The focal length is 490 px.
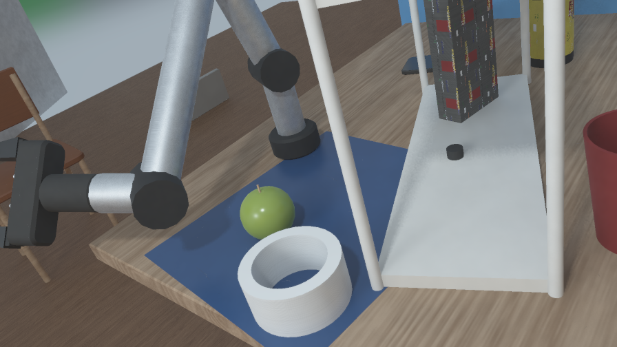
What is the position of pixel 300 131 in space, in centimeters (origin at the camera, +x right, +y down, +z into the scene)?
(-1.2, -6.4, 74.6)

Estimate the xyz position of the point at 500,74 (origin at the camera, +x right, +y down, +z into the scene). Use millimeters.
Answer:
(319, -165, 823)

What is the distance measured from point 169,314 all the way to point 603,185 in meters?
1.713

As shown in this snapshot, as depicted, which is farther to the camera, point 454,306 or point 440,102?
point 440,102

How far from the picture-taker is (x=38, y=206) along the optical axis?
1.831 ft

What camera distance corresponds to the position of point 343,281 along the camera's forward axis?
46.1cm

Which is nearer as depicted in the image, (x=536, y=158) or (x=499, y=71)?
(x=536, y=158)

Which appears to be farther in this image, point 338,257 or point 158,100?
point 158,100

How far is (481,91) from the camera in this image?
0.691m

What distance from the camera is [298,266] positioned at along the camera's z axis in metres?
0.526

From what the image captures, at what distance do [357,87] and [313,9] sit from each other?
0.601 m

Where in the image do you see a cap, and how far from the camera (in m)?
(454,152), 0.601 m

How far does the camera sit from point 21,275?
2354 millimetres

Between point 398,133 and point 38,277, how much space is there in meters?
2.162

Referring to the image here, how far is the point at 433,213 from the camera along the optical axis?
53.0 centimetres

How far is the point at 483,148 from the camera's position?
61.4 centimetres

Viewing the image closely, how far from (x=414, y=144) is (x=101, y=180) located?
0.393 m

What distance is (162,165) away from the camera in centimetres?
53.7
